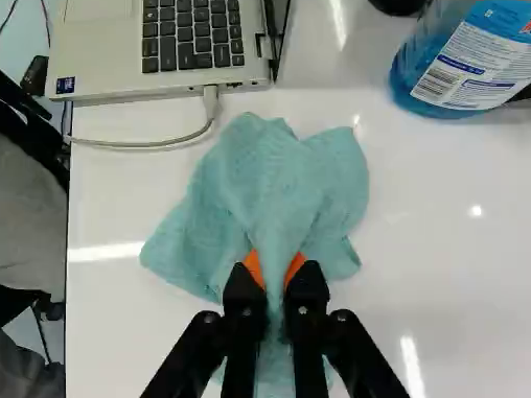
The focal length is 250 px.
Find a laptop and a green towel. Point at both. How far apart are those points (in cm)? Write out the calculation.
Laptop: at (111, 45), depth ≈ 24.9 cm
Green towel: at (277, 180), depth ≈ 15.8 cm
Gap in the image plane ≈ 22.3 cm
Depth gap = 24.9 - 15.8 = 9.1 cm
Straight-line distance = √(gap in the image plane² + depth gap²) = √(22.3² + 9.1²) = 24.1 cm
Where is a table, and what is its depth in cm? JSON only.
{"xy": [475, 306], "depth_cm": 21.3}
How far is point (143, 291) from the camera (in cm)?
21.0
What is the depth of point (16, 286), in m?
0.413
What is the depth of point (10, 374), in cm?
42.1
